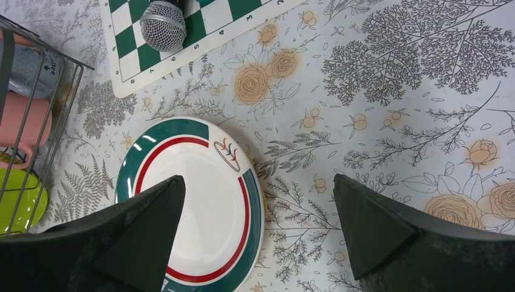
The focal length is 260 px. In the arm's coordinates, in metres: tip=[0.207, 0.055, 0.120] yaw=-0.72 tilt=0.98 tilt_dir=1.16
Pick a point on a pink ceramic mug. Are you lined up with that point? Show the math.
Pink ceramic mug: pixel (16, 101)
Going straight down, the gripper lands at: (310, 172)
Error right in the image ≈ -0.384 m
Error up in the image ≈ 0.092 m
Image right, in the arm's axes = (cos(yaw), sin(yaw)) = (cos(-0.72), sin(-0.72)) = (0.752, -0.659)
Image up, in the arm's axes = (-sin(yaw), cos(yaw)) = (0.659, 0.752)
Move = error right × image right + error up × image up = -0.384 × (0.752, -0.659) + 0.092 × (0.659, 0.752) = (-0.228, 0.322) m
Goal = tip + move = (0.207, 0.055) + (-0.228, 0.322) = (-0.021, 0.377) m
Length of the move = √((-0.228)² + 0.322²) = 0.395 m
Lined up (within 0.02 m)? 0.395 ≥ 0.02, so no
